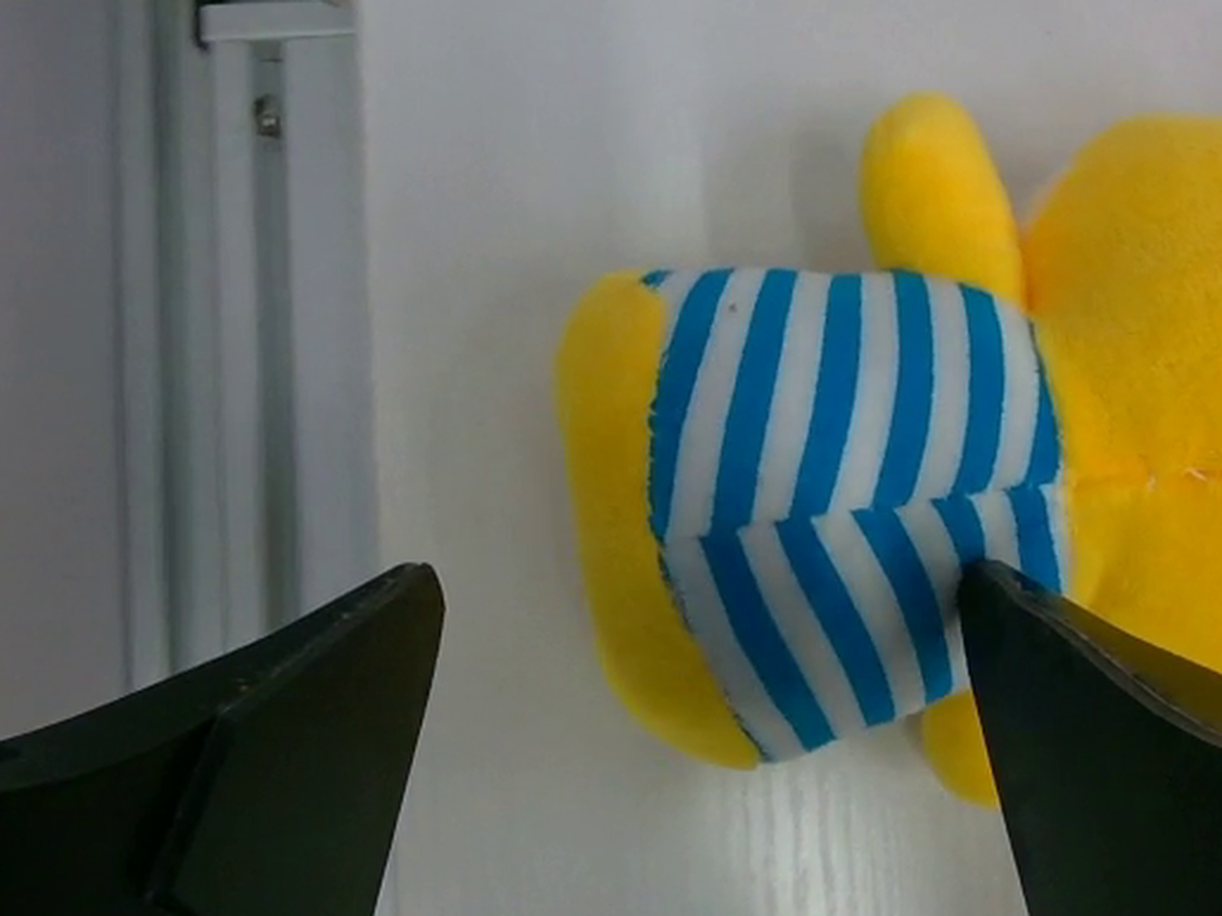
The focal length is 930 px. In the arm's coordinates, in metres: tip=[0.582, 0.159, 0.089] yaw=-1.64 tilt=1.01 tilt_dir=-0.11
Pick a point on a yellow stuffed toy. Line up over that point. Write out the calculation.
Yellow stuffed toy: pixel (1156, 397)
Spot straight below the gripper: (696, 588)
Gap right in the picture ≈ 0.070 m
Gap up in the picture ≈ 0.028 m
Picture right, in the arm's axes = (cos(yaw), sin(yaw)) = (cos(-1.64), sin(-1.64)) = (-0.069, -0.998)
Picture up, in the arm's axes = (-sin(yaw), cos(yaw)) = (0.998, -0.069)
Move = gap right × picture right + gap up × picture up = 0.070 × (-0.069, -0.998) + 0.028 × (0.998, -0.069) = (0.023, -0.072) m
Target = tip + move = (0.582, 0.159) + (0.023, -0.072) = (0.605, 0.087) m
Length of the move = √(0.023² + (-0.072)²) = 0.076 m
Lined up before moving (within 0.02 m)? 0.076 ≥ 0.02, so no
